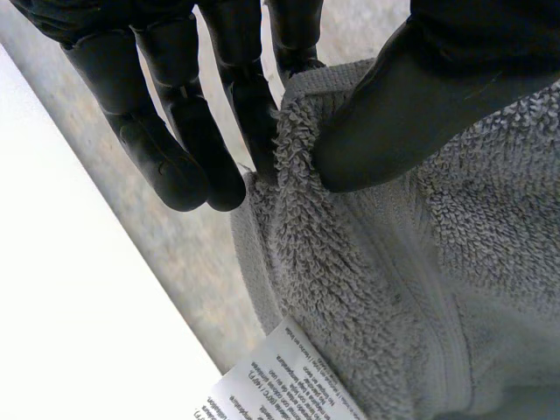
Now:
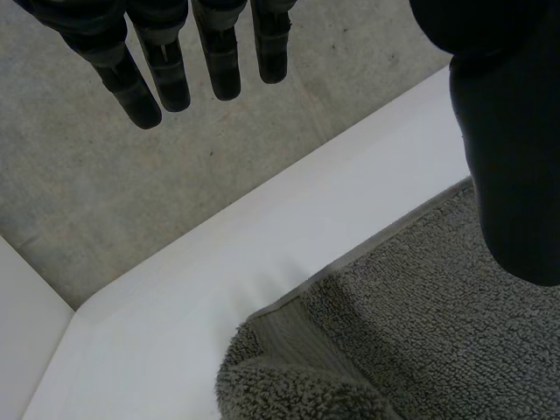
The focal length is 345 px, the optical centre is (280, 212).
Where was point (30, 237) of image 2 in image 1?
[198, 317]
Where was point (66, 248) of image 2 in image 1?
[222, 327]
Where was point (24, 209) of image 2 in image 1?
[196, 295]
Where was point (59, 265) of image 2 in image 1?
[216, 340]
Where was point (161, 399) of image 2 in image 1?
out of view
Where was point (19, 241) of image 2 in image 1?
[191, 319]
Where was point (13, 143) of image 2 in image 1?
[194, 246]
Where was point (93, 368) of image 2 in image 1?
out of view
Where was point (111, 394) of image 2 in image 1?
out of view
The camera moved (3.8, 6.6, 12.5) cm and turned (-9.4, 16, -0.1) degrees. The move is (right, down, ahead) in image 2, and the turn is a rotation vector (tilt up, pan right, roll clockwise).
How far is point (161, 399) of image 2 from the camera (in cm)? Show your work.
Match in image 1: out of view, so can't triangulate
Estimated depth ≈ 28.6 cm
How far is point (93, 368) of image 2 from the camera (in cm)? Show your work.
Match in image 1: out of view, so can't triangulate
Estimated depth ≈ 38.4 cm
